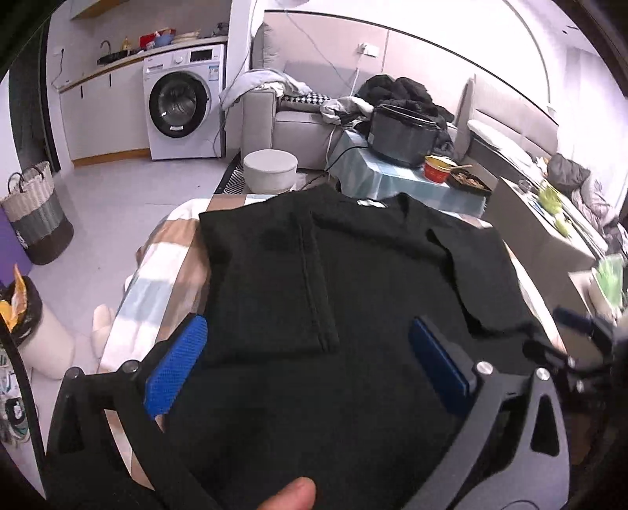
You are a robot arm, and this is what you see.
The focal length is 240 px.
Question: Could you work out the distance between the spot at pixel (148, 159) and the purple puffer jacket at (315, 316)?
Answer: I don't see any purple puffer jacket in this image.

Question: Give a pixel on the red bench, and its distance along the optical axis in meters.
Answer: I don't see the red bench anywhere in the frame.

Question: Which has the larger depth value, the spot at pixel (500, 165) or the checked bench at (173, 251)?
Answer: The spot at pixel (500, 165).

